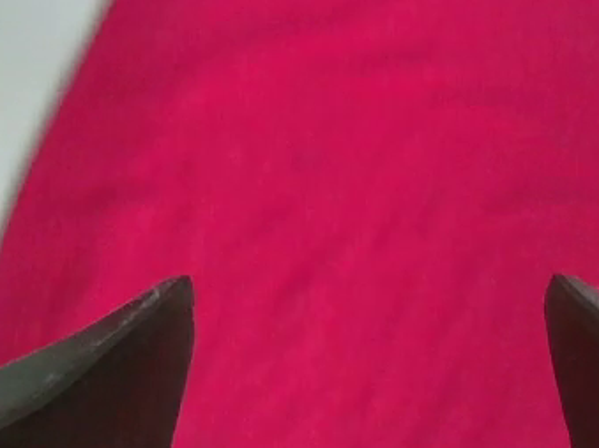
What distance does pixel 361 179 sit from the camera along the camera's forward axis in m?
0.284

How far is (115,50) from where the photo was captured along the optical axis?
0.246m

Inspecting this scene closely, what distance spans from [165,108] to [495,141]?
0.478ft

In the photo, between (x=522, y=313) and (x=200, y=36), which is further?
(x=522, y=313)

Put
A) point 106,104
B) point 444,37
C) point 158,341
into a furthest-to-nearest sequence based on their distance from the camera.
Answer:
1. point 444,37
2. point 106,104
3. point 158,341

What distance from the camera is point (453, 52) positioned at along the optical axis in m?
0.294

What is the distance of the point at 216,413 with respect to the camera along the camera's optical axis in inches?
10.44

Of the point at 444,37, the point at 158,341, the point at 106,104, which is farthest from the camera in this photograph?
the point at 444,37

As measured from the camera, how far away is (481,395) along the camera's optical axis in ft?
0.996

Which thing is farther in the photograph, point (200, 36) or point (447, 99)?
point (447, 99)

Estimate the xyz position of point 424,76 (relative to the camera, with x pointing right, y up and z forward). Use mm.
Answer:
(54, 63, 291)

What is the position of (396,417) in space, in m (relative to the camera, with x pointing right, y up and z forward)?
(0.041, -0.082, 0.290)

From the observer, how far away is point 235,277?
0.870 ft

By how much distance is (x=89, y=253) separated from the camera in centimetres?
24.7

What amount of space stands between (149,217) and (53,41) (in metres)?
0.067

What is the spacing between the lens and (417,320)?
292 mm

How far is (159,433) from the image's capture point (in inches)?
5.07

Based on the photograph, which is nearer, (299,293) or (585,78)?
(299,293)

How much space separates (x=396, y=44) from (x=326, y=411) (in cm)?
15.4

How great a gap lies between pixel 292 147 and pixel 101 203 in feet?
0.242

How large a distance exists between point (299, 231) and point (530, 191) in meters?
0.116

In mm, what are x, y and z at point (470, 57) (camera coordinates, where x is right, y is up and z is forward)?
(76, 74, 298)

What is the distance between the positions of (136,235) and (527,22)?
19.6 centimetres
